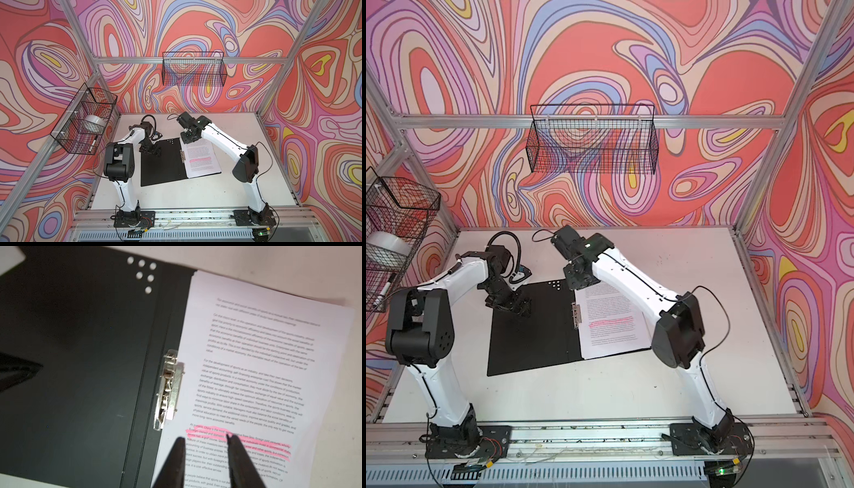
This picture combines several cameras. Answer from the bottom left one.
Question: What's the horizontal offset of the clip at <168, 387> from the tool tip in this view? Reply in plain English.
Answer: Approximately 48mm left.

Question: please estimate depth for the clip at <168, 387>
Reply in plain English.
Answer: 246mm, roughly.

